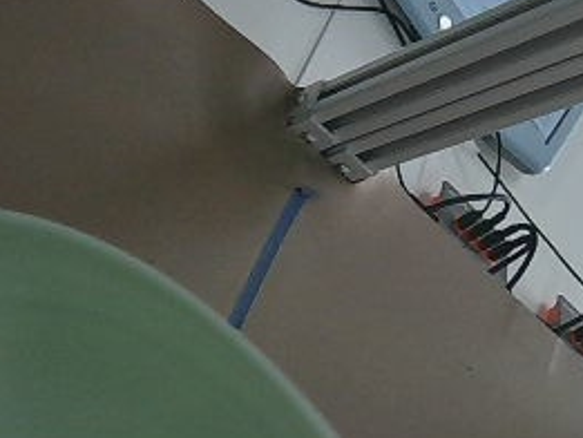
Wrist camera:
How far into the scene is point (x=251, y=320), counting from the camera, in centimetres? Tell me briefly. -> From where the picture was taken, point (x=251, y=320) is about 62.9 cm away.
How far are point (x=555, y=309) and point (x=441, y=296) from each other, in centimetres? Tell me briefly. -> Point (x=555, y=309) and point (x=441, y=296) are 25.7 cm apart.
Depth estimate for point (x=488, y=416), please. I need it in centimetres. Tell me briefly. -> Point (x=488, y=416) is at a depth of 74.5 cm.
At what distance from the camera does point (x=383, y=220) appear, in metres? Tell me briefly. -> In this image, the depth of point (x=383, y=220) is roughly 0.714 m.
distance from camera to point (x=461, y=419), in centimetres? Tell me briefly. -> Point (x=461, y=419) sits 72.8 cm from the camera.
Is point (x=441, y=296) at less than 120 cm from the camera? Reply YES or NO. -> YES
